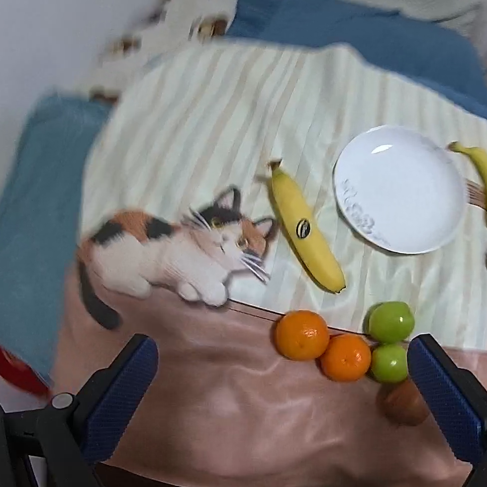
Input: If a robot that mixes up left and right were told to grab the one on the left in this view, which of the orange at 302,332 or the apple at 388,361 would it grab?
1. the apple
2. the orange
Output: 1.
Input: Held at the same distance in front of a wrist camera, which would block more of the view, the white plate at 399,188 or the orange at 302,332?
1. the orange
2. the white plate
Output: 2.
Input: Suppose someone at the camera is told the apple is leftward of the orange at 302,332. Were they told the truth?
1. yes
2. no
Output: 2.
